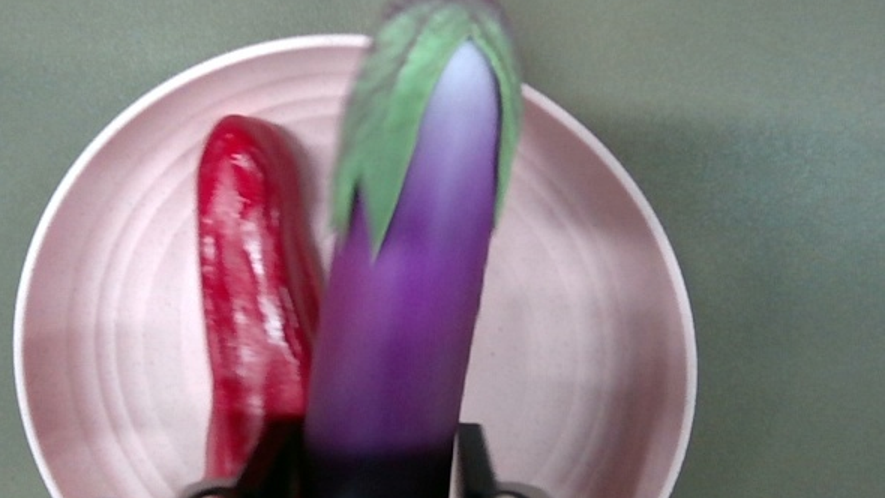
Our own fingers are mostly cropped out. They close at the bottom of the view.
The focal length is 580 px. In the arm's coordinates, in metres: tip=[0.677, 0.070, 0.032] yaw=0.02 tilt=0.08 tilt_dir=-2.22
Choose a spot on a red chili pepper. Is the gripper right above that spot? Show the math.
Red chili pepper: pixel (248, 327)
Where the gripper would land: (373, 476)
Error right in the image ≈ -0.032 m
Error up in the image ≈ 0.045 m
Image right, in the arm's axes = (cos(yaw), sin(yaw)) = (cos(0.02), sin(0.02)) = (1.000, 0.020)
Image up, in the arm's axes = (-sin(yaw), cos(yaw)) = (-0.020, 1.000)
Move = error right * image right + error up * image up = -0.032 * (1.000, 0.020) + 0.045 * (-0.020, 1.000) = (-0.033, 0.044) m
Goal = tip + move = (0.677, 0.070) + (-0.033, 0.044) = (0.644, 0.114) m
Length of the move = sqrt((-0.033)^2 + 0.044^2) = 0.055 m
Lined up (within 0.02 m)? 0.055 >= 0.02, so no
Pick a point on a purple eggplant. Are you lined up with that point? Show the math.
Purple eggplant: pixel (405, 296)
Where the gripper would land: (373, 476)
Error right in the image ≈ 0.012 m
Error up in the image ≈ 0.061 m
Image right, in the arm's axes = (cos(yaw), sin(yaw)) = (cos(0.02), sin(0.02)) = (1.000, 0.020)
Image up, in the arm's axes = (-sin(yaw), cos(yaw)) = (-0.020, 1.000)
Move = error right * image right + error up * image up = 0.012 * (1.000, 0.020) + 0.061 * (-0.020, 1.000) = (0.011, 0.061) m
Goal = tip + move = (0.677, 0.070) + (0.011, 0.061) = (0.688, 0.131) m
Length of the move = sqrt(0.011^2 + 0.061^2) = 0.062 m
Lined up (within 0.02 m)? 0.062 >= 0.02, so no
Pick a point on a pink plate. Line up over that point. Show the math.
Pink plate: pixel (585, 342)
Where the gripper would land: (373, 476)
Error right in the image ≈ 0.064 m
Error up in the image ≈ 0.033 m
Image right, in the arm's axes = (cos(yaw), sin(yaw)) = (cos(0.02), sin(0.02)) = (1.000, 0.020)
Image up, in the arm's axes = (-sin(yaw), cos(yaw)) = (-0.020, 1.000)
Move = error right * image right + error up * image up = 0.064 * (1.000, 0.020) + 0.033 * (-0.020, 1.000) = (0.063, 0.034) m
Goal = tip + move = (0.677, 0.070) + (0.063, 0.034) = (0.740, 0.104) m
Length of the move = sqrt(0.063^2 + 0.034^2) = 0.072 m
Lined up before moving (within 0.02 m)? 0.072 >= 0.02, so no
